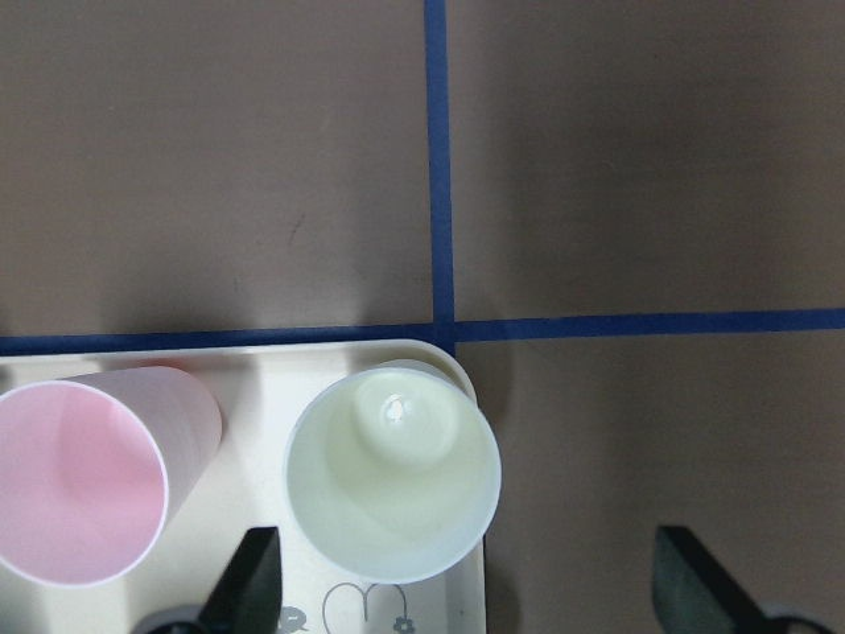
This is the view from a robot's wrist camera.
Do you know how far the fingertips are from the cup at column 107, row 449? Give it in millimeters.
197
